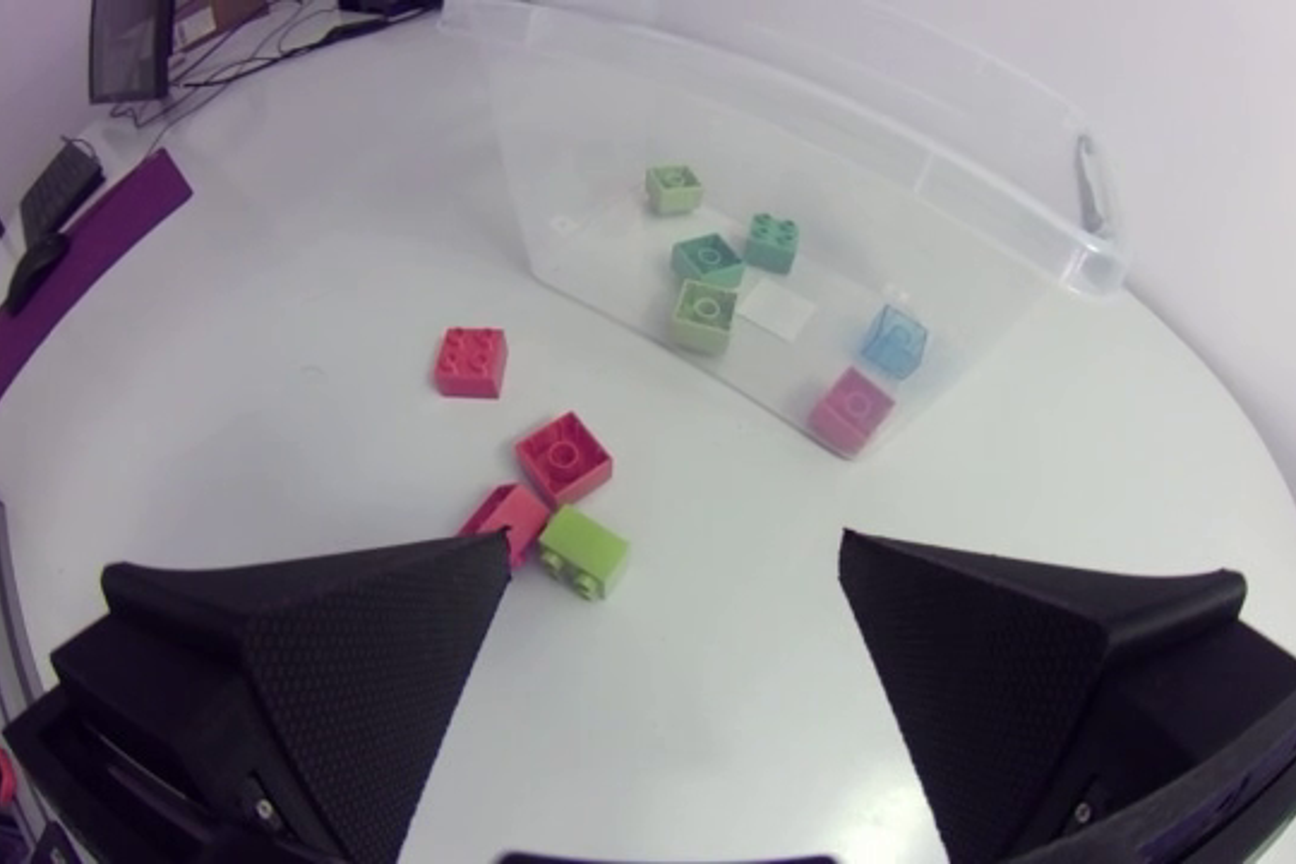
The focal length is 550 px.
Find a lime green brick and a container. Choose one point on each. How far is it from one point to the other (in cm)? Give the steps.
Lime green brick: pixel (584, 553), depth ~ 20.2 cm
Container: pixel (812, 193), depth ~ 16.2 cm
Offset in the image plane ~ 14.8 cm
Depth offset = 20.2 - 16.2 = 4.0 cm
Straight-line distance = sqrt(offset in the image plane**2 + depth offset**2) = sqrt(14.8**2 + 4.0**2) = 15.3 cm
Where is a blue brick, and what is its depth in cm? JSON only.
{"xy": [898, 334], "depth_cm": 19.1}
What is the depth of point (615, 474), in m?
0.26
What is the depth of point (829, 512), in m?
0.26
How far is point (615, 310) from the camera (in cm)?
30.0
